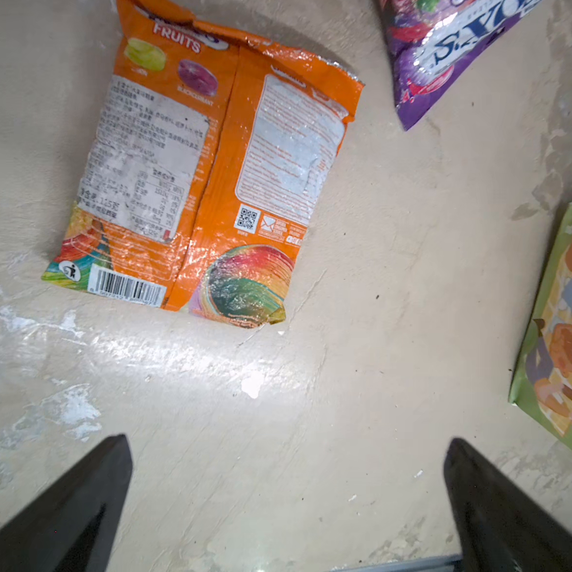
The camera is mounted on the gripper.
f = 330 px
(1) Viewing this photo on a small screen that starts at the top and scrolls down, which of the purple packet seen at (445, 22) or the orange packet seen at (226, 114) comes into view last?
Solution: the orange packet
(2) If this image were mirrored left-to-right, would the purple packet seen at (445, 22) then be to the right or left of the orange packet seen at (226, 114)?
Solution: left
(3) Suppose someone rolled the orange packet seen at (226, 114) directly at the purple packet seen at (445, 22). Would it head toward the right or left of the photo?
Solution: right
